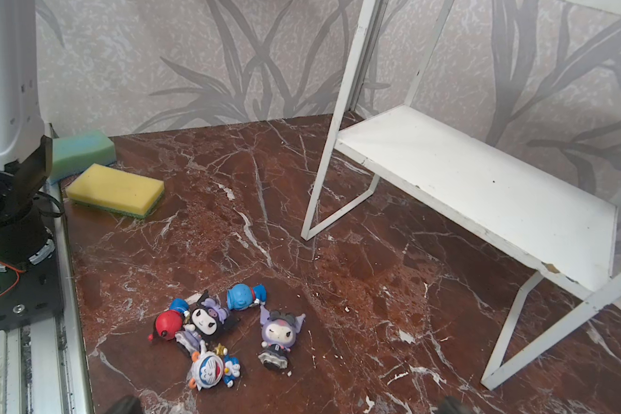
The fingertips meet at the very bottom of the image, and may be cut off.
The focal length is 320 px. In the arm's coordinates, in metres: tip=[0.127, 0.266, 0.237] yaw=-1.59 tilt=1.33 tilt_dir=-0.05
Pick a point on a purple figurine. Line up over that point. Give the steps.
Purple figurine: pixel (281, 327)
Spot straight below the gripper: below the image
Error right in the image ≈ 0.028 m
Error up in the image ≈ 0.156 m
Image right, in the arm's axes = (cos(yaw), sin(yaw)) = (cos(-1.59), sin(-1.59)) = (-0.019, -1.000)
Image up, in the arm's axes = (-sin(yaw), cos(yaw)) = (1.000, -0.019)
Move = error right · image right + error up · image up = 0.028 · (-0.019, -1.000) + 0.156 · (1.000, -0.019) = (0.155, -0.031) m
Goal = tip + move = (0.127, 0.266) + (0.155, -0.031) = (0.282, 0.235) m
Distance to move = √(0.155² + (-0.031)²) = 0.158 m
Lined up before the move (within 0.02 m)? 0.158 ≥ 0.02, so no
